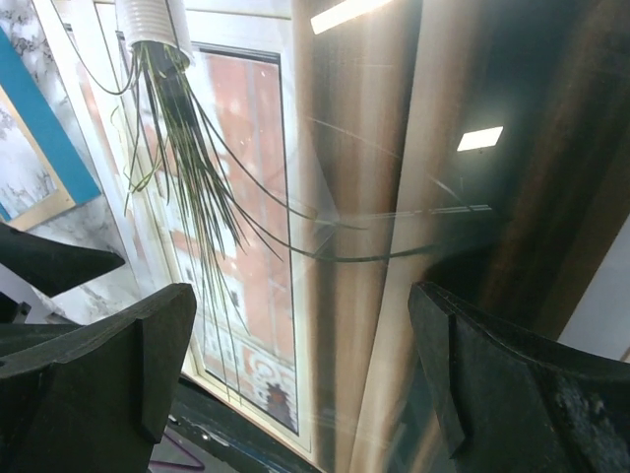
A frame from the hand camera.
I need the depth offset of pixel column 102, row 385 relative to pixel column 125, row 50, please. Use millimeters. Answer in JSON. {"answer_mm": -101}
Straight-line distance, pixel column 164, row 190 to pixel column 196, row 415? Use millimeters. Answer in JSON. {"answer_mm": 316}
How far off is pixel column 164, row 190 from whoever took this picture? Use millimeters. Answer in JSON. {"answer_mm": 229}
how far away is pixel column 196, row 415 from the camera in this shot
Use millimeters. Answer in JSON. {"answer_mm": 440}
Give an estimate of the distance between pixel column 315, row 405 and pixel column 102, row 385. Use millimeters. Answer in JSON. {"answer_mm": 191}
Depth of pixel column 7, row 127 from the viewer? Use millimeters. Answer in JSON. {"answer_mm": 343}
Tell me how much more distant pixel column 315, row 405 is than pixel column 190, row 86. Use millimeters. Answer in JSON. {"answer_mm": 82}
